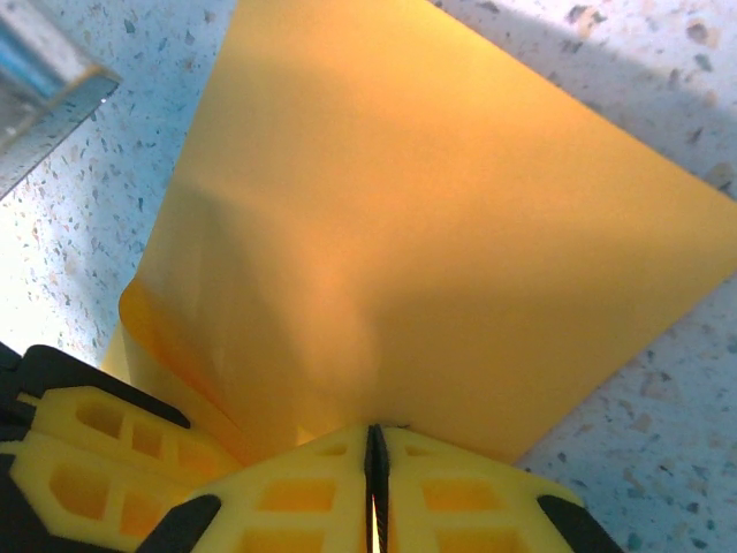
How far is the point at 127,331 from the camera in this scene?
0.407 ft

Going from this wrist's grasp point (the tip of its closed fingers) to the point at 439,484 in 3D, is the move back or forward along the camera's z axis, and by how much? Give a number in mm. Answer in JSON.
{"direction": "back", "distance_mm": 23}

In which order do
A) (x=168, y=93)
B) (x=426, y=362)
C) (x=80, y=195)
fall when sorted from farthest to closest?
1. (x=80, y=195)
2. (x=168, y=93)
3. (x=426, y=362)

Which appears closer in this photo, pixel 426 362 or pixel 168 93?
pixel 426 362

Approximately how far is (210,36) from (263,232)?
0.143ft

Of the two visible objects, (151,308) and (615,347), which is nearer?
(615,347)

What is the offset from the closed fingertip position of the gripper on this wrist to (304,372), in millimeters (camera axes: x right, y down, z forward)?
(-16, -14, 7)

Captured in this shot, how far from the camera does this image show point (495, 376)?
0.079m

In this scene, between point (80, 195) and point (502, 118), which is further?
point (80, 195)

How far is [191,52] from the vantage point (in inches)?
3.93

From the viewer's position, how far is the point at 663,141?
2.41 inches

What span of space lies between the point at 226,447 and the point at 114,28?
10.9cm

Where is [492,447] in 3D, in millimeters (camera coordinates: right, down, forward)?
(22, 30, 82)

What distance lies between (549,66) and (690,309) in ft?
0.133

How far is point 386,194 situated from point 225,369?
0.062 m

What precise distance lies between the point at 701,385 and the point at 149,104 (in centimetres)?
12.6

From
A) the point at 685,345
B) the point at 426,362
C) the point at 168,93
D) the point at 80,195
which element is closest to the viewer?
the point at 685,345

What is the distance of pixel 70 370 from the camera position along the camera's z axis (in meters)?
0.098

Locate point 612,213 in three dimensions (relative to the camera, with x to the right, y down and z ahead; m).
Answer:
(0.035, -0.010, 0.065)

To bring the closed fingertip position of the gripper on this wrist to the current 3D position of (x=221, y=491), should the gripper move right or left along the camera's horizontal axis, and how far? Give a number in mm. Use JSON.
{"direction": "left", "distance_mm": 23}

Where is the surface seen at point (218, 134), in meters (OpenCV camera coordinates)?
(-0.034, -0.033, 0.100)

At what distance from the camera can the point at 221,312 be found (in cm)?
10.9

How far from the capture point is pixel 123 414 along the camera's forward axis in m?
0.098

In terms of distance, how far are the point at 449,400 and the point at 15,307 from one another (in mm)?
164

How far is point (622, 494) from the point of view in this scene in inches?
2.83

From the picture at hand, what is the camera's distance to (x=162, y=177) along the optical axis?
11.2 cm

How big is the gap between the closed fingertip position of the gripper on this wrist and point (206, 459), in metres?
0.043
